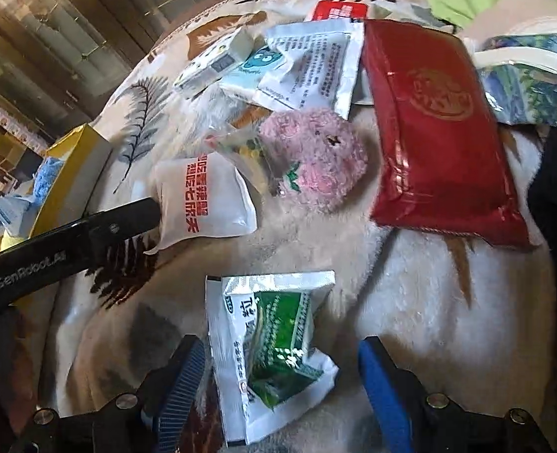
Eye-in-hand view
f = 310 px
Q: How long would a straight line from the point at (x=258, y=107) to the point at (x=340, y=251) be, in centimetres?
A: roughly 13.6 cm
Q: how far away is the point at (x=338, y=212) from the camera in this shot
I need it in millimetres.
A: roughly 153 mm
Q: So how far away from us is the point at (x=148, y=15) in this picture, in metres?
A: roughly 0.944 m
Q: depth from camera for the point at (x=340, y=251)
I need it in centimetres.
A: roughly 14.3 cm
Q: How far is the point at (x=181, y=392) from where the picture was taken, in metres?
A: roughly 0.081 m
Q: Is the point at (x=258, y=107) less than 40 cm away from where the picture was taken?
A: yes
